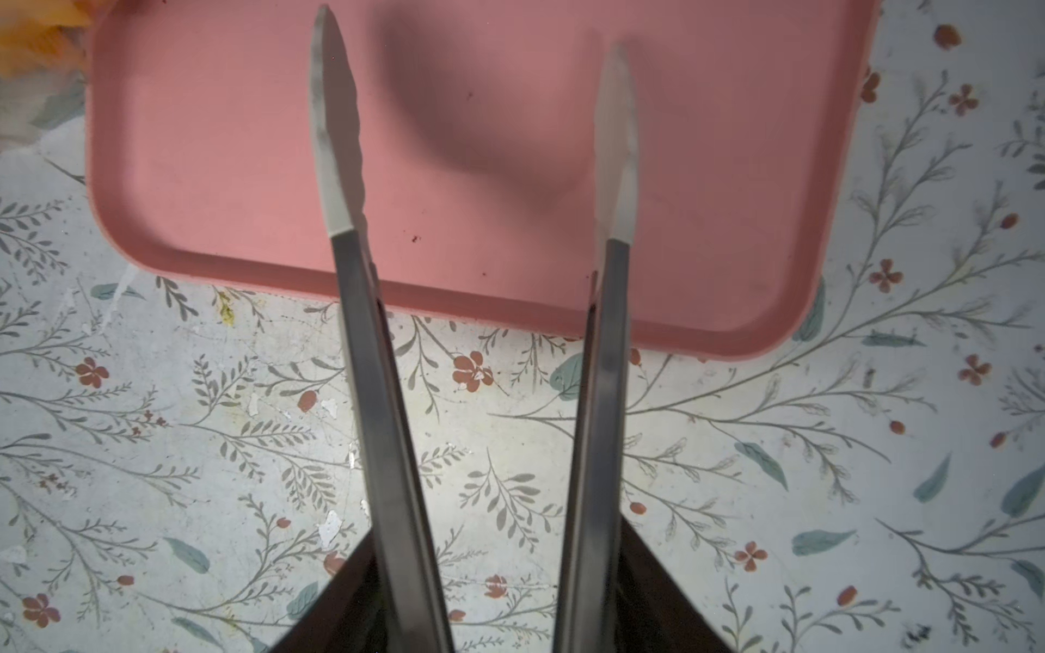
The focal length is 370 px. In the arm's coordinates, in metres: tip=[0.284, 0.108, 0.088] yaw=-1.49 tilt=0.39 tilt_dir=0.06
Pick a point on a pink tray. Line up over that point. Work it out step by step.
Pink tray: pixel (477, 75)
Where the gripper would land: (507, 422)
Offset right in the picture ≈ -0.015 m
Offset up in the picture ≈ 0.141 m
Picture right, in the arm's axes = (cos(yaw), sin(yaw)) = (cos(-1.49), sin(-1.49)) = (0.081, -0.997)
Picture up, in the arm's axes = (-sin(yaw), cos(yaw)) = (0.997, 0.081)
Move = offset right × picture right + offset up × picture up = -0.015 × (0.081, -0.997) + 0.141 × (0.997, 0.081) = (0.139, 0.026) m
New position = tip + move = (0.284, 0.108) + (0.139, 0.026) = (0.423, 0.134) m
Distance to move = √(0.139² + 0.026²) = 0.141 m
Lined up already (within 0.02 m)? 0.141 ≥ 0.02, so no
